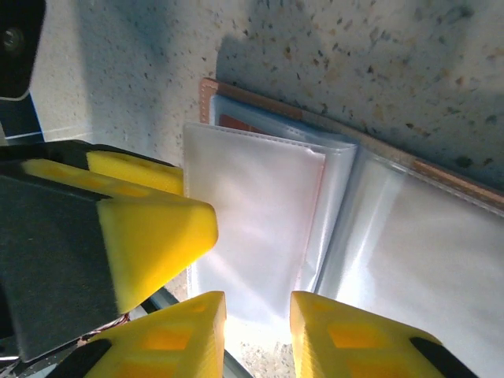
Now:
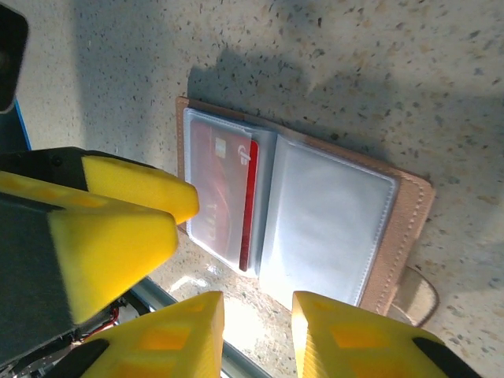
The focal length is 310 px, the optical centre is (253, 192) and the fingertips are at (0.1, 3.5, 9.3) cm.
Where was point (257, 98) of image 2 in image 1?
[326, 88]
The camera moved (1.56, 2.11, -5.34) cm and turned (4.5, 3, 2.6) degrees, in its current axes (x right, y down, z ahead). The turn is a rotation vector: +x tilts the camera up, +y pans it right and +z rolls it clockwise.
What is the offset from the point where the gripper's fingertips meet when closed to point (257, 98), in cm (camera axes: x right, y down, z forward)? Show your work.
Same point in image 1: (326, 88)
Lens distortion: small
Without the rotation = (326, 88) rotated by (-4.5, -3, -2.6) degrees = (304, 113)
Shift in x = 304 − 257 = 47 px
Pixels from centre = 304 − 253 = 51 px
Depth = (focal length × move right − pixels from centre × move ahead) ÷ shift = (310 × 1.56 − 51 × (-5.34)) ÷ 47 = (483.6 − (-272.34)) ÷ 47 = 755.94 ÷ 47 = 16.1 cm
Right of the camera = (x − centre x) × depth ÷ focal length = (257 − 253) × 16.1 ÷ 310 = 0.2 cm
Down from the camera = (y − centre y) × depth ÷ focal length = (98 − 192) × 16.1 ÷ 310 = -4.9 cm
From the fingertips = (right, down, depth) − fingertips = (0.2, -4.9, 16.1) − (0.1, 3.5, 9.3) = (0.1, -8.4, 6.8) cm
Between the fingers? no
